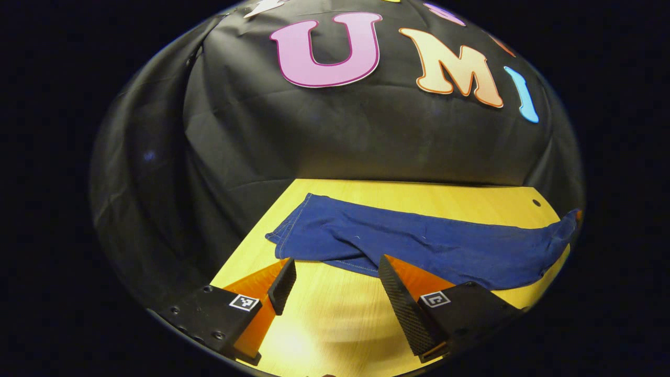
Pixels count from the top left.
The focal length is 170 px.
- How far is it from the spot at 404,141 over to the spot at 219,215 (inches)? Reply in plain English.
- Estimated: 31.0 inches.
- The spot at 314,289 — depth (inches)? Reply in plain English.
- It's about 9.0 inches away.
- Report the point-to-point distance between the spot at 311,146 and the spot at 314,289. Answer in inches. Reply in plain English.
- 16.6 inches
